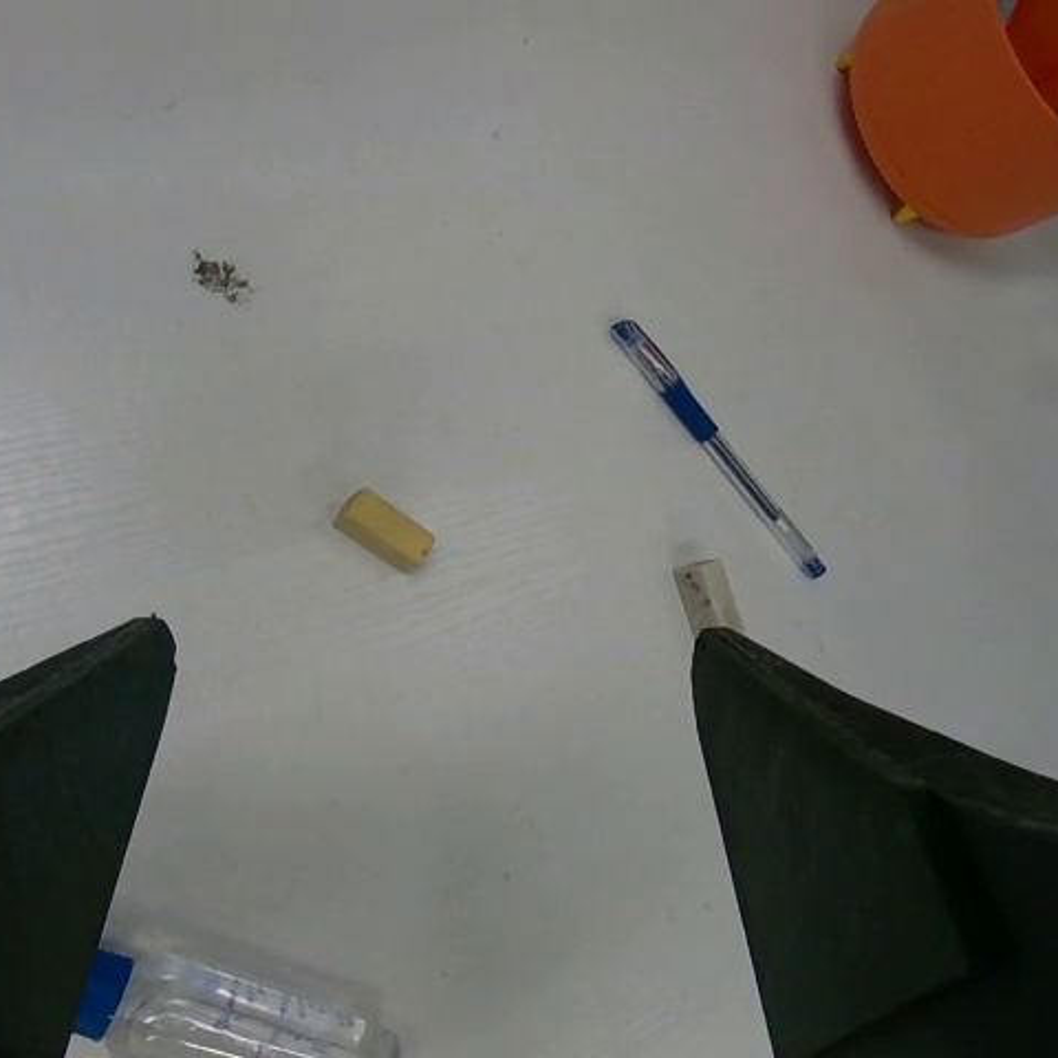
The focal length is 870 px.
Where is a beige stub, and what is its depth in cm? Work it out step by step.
Location: (366, 519)
Edge pixels: (344, 503), (427, 558)
Size in pixels = √((427 − 344)² + (558 − 503)²) = 100 px
Real size ≈ 3.5 cm
Depth = focal length × real size ÷ size in pixels = 870 × 3.5 ÷ 100 = 30.4 cm
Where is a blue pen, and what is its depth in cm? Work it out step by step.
Location: (635, 342)
Edge pixels: (620, 322), (820, 577)
Size in pixels = √((820 − 620)² + (577 − 322)²) = 324 px
Real size ≈ 14.9 cm
Depth = focal length × real size ÷ size in pixels = 870 × 14.9 ÷ 324 = 40.0 cm
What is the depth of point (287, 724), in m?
0.298
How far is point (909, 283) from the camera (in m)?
0.453
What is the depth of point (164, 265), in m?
0.305
